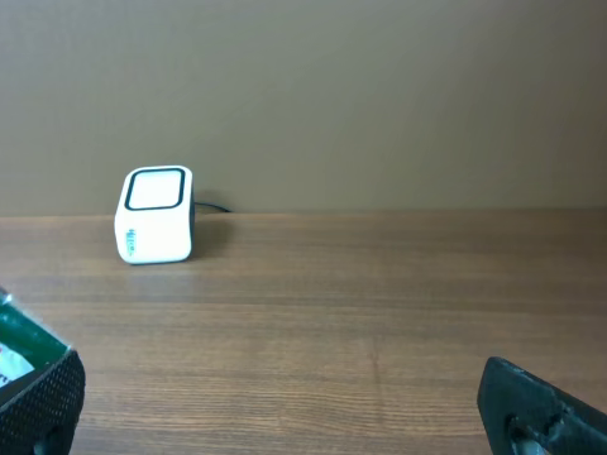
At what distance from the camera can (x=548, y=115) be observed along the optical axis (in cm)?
57.7

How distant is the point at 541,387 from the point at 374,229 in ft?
1.660

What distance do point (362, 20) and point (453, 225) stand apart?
301mm

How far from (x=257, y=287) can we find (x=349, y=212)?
239mm

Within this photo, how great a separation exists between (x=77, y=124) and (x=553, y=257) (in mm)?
659

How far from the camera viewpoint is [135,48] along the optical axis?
530 millimetres

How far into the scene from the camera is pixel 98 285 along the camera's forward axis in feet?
1.499

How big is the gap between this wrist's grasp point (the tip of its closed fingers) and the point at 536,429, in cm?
5.1

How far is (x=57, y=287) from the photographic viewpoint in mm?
452

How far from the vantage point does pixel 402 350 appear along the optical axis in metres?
0.365

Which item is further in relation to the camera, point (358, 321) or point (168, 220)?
point (168, 220)

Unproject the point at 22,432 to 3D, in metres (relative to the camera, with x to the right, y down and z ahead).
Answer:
(-0.051, 0.037, 0.071)

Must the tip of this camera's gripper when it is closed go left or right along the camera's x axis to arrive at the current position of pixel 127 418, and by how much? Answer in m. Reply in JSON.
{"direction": "left", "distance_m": 0.126}

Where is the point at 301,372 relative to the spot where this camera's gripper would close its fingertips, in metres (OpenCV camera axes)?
(0.003, 0.086, 0.247)

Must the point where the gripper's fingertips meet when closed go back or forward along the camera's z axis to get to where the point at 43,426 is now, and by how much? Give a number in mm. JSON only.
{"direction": "back", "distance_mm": 18}

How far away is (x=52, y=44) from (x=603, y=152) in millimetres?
777

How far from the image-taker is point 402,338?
380 millimetres

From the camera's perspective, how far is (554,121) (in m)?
0.580

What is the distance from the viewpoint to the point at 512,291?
17.58 inches

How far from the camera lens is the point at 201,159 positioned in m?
0.600

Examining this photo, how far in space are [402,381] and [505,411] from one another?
0.867 ft

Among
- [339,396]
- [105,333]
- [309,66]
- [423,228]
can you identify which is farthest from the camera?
[423,228]

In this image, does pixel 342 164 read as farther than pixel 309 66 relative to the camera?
Yes

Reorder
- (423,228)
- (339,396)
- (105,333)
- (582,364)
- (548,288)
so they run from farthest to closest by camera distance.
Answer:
(423,228)
(548,288)
(105,333)
(582,364)
(339,396)

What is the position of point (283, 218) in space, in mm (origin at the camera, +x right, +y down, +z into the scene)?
(-30, -14, 617)

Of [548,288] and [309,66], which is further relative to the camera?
[309,66]

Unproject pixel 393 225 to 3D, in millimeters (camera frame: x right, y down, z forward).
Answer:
(127, -3, 591)
